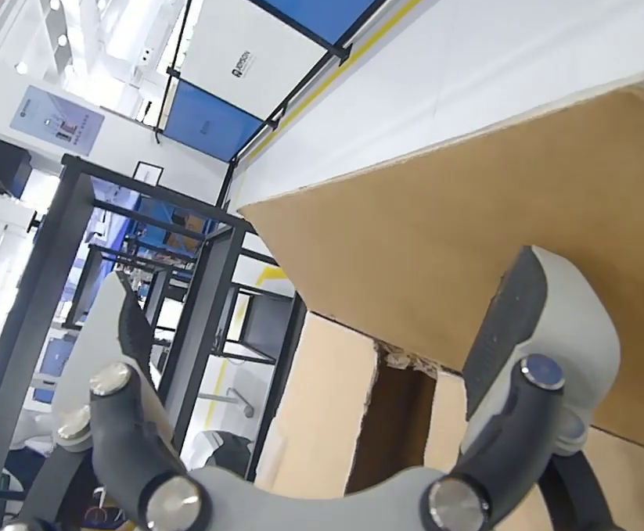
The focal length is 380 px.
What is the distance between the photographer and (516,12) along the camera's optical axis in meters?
1.337

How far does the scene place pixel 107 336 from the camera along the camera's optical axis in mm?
93

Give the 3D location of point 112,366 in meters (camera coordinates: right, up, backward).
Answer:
(-0.044, -0.021, -0.082)

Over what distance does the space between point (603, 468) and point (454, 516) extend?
13.4 cm

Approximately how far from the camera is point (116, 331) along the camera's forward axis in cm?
9.3

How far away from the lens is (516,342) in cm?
8.1

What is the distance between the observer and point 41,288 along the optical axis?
0.650 metres

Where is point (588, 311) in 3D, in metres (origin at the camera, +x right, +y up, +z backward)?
(0.057, -0.011, -0.079)

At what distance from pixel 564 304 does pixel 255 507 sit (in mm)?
70

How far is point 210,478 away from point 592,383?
2.94 inches

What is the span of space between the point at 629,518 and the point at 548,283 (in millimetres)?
119

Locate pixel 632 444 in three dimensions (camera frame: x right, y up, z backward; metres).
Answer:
(0.116, -0.068, -0.139)

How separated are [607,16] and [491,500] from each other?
1.498 meters

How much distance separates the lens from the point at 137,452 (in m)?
0.068

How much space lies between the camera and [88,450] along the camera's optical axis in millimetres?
77

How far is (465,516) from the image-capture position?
5.6 cm

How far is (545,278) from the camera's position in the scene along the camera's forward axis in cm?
8.4

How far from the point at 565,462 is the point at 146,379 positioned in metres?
0.089
